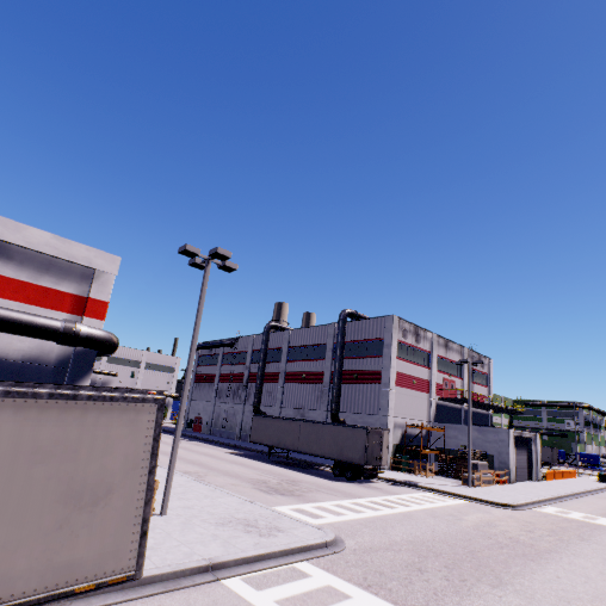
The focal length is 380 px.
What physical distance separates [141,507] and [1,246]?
16.4 m

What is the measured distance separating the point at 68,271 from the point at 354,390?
28.8 m

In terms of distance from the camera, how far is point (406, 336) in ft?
131

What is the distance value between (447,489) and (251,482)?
556 inches

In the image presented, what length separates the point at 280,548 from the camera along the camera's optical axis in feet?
35.8

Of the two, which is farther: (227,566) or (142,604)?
(227,566)

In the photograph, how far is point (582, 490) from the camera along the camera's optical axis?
33.9 m

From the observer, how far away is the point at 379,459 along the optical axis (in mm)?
27176

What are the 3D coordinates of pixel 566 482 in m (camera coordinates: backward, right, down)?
(-40.47, 29.14, 20.04)

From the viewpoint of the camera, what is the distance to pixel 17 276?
17.3 m

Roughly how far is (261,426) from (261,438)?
1.14 meters

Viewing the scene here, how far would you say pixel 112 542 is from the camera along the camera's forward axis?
18.1 ft

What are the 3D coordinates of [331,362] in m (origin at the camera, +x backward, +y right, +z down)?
(-42.91, 3.24, 6.94)

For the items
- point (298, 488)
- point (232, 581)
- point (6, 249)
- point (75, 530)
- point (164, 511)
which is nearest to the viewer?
point (75, 530)

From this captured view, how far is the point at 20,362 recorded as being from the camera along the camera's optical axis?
16.9 m

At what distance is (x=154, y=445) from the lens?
6.15m

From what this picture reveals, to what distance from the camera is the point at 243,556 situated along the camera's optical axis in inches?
395

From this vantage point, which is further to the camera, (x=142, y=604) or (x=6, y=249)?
(x=6, y=249)

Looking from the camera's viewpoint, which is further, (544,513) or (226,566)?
(544,513)

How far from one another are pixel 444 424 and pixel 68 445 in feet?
132

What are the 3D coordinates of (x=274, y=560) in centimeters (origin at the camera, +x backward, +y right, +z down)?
(-1053, -79, 743)

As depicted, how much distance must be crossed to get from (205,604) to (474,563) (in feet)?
30.0

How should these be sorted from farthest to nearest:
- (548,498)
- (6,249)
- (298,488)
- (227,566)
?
1. (548,498)
2. (298,488)
3. (6,249)
4. (227,566)
